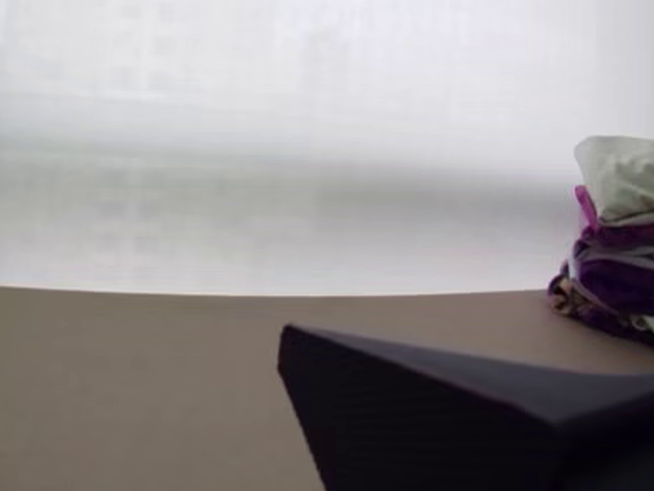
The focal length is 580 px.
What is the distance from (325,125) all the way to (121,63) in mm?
246

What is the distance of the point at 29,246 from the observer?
1.800 feet

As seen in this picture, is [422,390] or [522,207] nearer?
[422,390]

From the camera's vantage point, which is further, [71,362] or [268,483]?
[71,362]

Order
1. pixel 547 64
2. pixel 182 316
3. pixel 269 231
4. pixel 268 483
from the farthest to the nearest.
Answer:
pixel 547 64
pixel 269 231
pixel 182 316
pixel 268 483

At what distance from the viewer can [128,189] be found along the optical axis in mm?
583

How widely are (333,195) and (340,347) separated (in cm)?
61.2

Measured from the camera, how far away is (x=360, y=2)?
0.654m

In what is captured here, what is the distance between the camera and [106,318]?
1.579ft

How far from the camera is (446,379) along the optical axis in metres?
0.073

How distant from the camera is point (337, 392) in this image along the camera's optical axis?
0.316ft

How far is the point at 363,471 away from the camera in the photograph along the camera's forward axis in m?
0.088

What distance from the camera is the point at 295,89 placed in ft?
2.109

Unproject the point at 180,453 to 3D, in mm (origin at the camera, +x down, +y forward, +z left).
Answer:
(126, 326, 80)

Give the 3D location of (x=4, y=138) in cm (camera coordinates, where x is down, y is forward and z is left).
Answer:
(-10.7, 50.7, 31.9)

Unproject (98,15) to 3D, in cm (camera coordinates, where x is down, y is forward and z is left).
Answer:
(-23.4, 52.0, 22.1)

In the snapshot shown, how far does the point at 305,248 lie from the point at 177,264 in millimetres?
158

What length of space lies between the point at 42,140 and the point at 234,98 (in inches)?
8.33

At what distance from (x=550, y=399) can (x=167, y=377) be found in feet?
1.253

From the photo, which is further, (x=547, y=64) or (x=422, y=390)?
(x=547, y=64)

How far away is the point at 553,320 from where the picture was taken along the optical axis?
2.286 feet

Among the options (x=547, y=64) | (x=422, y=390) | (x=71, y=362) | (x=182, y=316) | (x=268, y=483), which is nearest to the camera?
(x=422, y=390)

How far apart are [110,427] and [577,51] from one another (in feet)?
2.886
